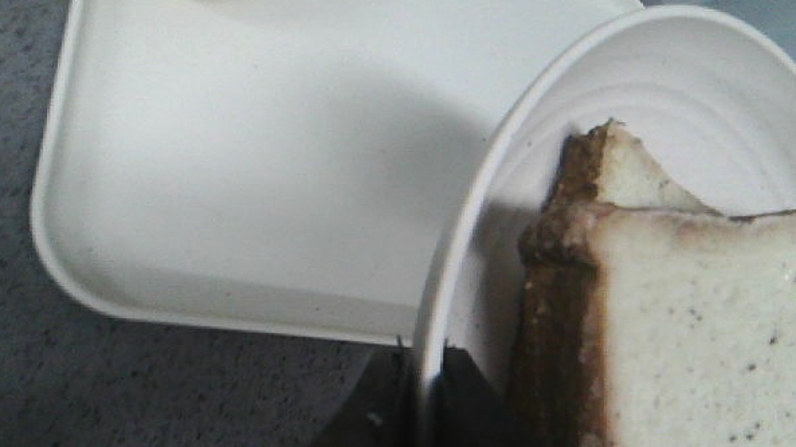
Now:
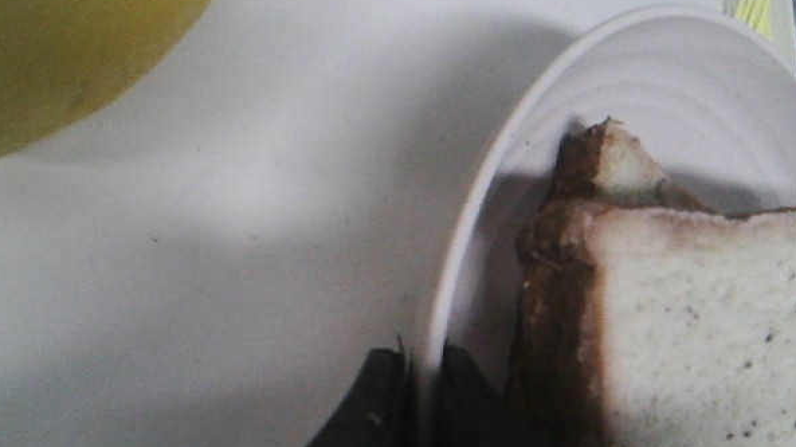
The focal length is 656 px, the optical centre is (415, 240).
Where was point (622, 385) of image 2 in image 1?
moved
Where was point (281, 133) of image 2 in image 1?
[315, 50]
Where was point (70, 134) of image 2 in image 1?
[210, 12]
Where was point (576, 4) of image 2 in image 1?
[506, 34]
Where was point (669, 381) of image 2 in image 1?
moved
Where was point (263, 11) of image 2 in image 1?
out of view
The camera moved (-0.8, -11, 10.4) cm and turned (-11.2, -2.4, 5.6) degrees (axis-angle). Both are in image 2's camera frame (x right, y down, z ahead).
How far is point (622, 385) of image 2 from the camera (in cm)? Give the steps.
Match in image 1: it moved, so can't triangulate
Estimated depth ≈ 12.6 cm
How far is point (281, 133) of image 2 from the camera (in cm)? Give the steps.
Match in image 1: (315, 50)
Lens distortion: small
Without the rotation = (315, 50) rotated by (11.2, 2.4, -5.6) degrees = (310, -87)
Shift in y = -87 − 133 = -220 px
Pixels from centre = -87 − 240 = -327 px
Depth = (focal length × move down − pixels from centre × move ahead) / shift = (656 × (-11) − (-327) × 10.4) / (-220) = (-7216 − (-3400.8)) / (-220) = -3815.2 / (-220) = 17.3 cm
